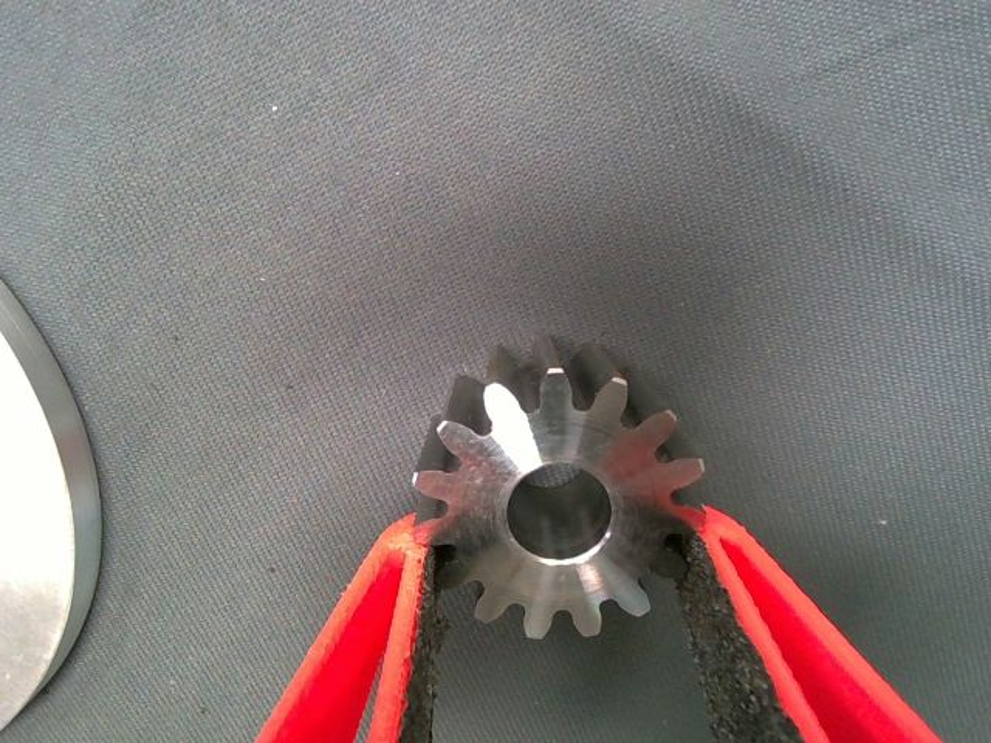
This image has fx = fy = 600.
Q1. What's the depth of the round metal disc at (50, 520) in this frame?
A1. 10.2 cm

